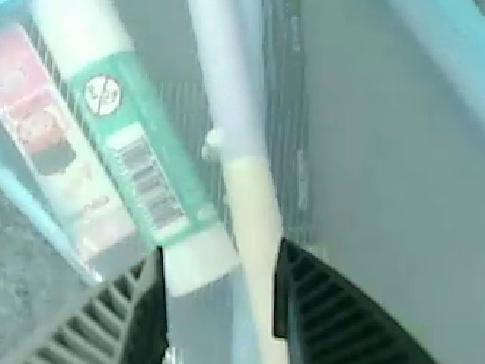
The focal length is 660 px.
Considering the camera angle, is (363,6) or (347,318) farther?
(363,6)

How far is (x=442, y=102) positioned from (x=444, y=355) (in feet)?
0.221

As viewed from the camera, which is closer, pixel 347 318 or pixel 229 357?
pixel 347 318

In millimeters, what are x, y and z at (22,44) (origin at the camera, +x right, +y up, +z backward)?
(-54, 33, -161)

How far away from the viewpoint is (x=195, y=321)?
0.163 meters

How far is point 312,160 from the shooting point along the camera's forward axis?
17.4 cm

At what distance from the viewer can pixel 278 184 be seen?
0.173 m

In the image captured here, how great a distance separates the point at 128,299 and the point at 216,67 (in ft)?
0.254

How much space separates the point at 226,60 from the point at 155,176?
3.5cm

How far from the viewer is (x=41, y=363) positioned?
0.093m

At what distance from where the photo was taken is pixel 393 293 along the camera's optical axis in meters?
0.172

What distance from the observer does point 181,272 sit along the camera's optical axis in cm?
15.8

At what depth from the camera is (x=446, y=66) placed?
0.175 metres

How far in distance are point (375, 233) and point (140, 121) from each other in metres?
0.067

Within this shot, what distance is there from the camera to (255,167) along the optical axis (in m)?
0.165

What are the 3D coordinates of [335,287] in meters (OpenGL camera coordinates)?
(0.015, -0.017, -0.108)
